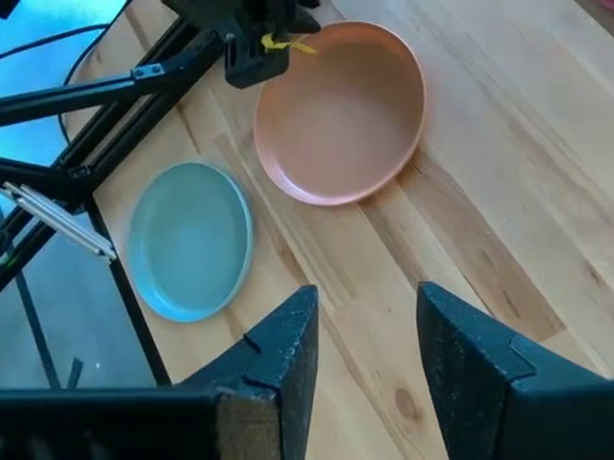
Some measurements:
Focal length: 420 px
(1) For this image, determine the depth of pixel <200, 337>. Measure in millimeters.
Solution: It's about 496 millimetres away.
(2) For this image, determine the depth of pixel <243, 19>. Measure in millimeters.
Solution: It's about 307 millimetres away.
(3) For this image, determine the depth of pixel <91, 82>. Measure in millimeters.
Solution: It's about 476 millimetres away.
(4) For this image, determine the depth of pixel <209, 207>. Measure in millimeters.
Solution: It's about 501 millimetres away.
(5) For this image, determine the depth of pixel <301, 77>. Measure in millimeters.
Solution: It's about 455 millimetres away.
